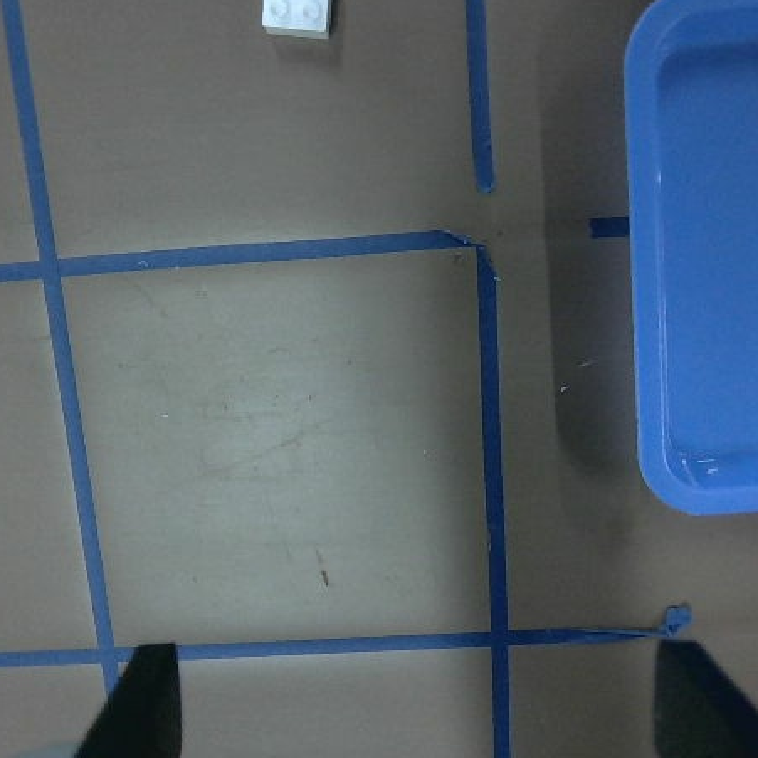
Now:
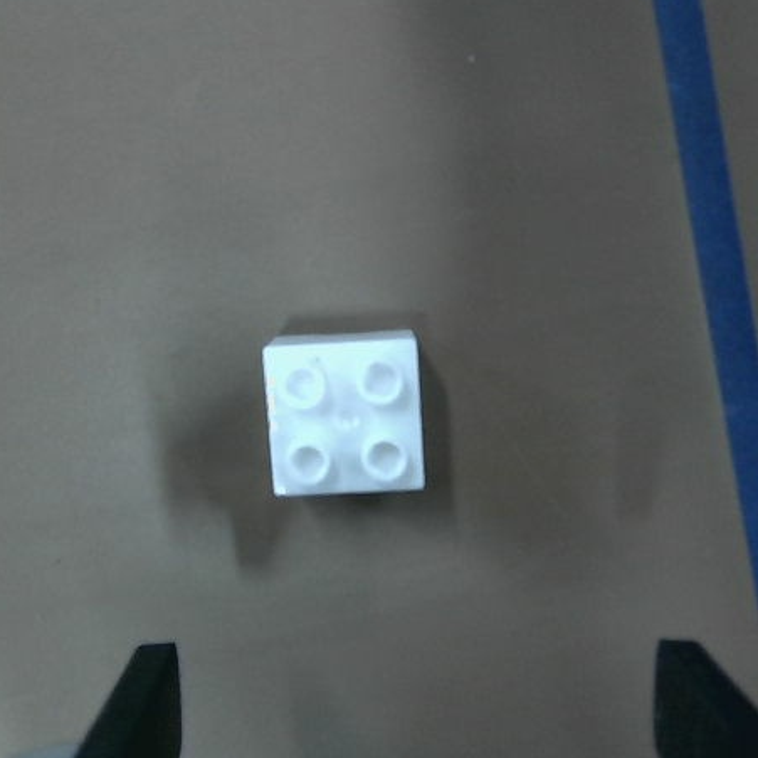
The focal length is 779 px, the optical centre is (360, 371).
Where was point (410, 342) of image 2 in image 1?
out of view
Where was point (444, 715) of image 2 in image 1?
[323, 167]
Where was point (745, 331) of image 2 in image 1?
out of view
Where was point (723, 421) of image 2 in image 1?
[467, 39]
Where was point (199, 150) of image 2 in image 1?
out of view
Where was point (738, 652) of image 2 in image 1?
[460, 156]
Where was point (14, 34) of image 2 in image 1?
out of view
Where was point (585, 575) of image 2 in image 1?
[396, 106]
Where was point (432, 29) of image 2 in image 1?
out of view
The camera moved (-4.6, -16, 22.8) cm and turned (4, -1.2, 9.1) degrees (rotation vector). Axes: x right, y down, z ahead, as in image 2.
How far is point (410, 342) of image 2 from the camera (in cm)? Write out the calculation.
Same point in image 1: out of view, so can't triangulate
Depth by eye ~ 16.1 cm
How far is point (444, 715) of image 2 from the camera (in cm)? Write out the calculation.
Same point in image 1: (323, 167)
Lens distortion: small
Corrected for the turn = (323, 167) rotated by (-4, 1.2, -9.1) degrees = (313, 231)
Parallax in y = 231 - 715 = -484 px
Pixels from centre = 231 - 371 = -140 px
Depth = (focal length * move down - pixels from centre * move ahead) / parallax = (779 * (-16) - (-140) * 22.8) / (-484) = (-12464 - (-3192)) / (-484) = -9272 / (-484) = 19.2 cm
